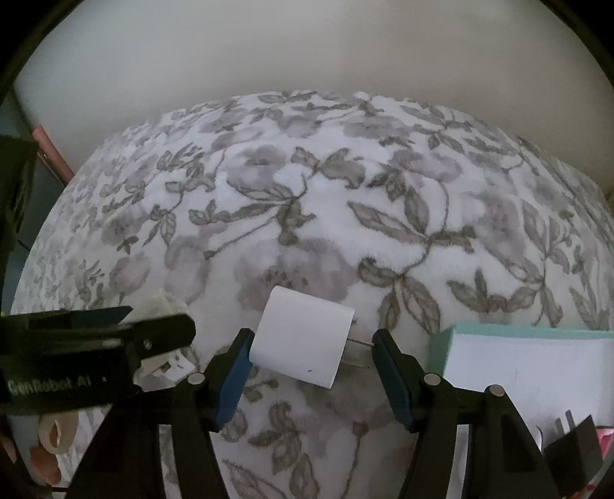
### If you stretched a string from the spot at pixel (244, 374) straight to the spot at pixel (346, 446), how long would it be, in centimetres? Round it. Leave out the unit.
7

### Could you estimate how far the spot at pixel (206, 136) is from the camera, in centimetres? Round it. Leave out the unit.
25

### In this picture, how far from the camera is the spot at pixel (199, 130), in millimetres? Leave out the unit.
267

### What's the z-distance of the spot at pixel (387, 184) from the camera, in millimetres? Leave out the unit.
164

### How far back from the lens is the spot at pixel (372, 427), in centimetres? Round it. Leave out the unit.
10

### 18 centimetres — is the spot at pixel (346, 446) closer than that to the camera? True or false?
True.

